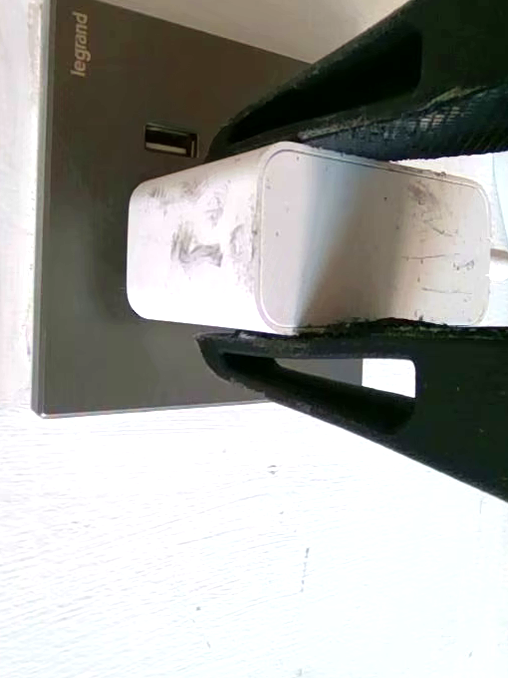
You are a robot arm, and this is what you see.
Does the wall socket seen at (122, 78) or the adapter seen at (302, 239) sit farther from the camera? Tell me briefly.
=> The farther one is the wall socket.
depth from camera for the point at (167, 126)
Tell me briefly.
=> It's about 14.4cm away.
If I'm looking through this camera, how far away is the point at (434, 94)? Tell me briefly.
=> 7.6cm.
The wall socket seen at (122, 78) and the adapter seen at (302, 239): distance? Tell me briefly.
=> Roughly 6.5cm in a straight line.
